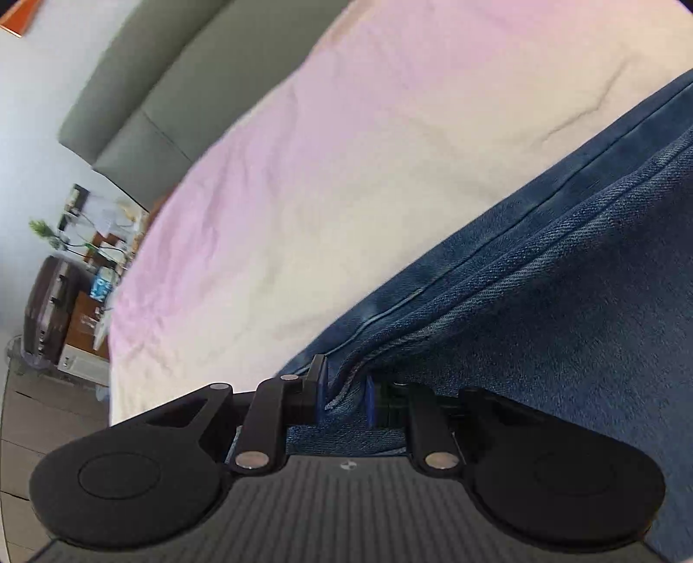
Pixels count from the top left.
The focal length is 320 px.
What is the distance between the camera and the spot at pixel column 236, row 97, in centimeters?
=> 64.2
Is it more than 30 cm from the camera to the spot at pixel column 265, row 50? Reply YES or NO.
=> YES.
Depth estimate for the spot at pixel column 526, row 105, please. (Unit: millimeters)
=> 203
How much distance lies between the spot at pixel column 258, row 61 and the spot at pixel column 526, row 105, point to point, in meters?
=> 0.643
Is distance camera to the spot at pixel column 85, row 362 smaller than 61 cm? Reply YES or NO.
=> NO.
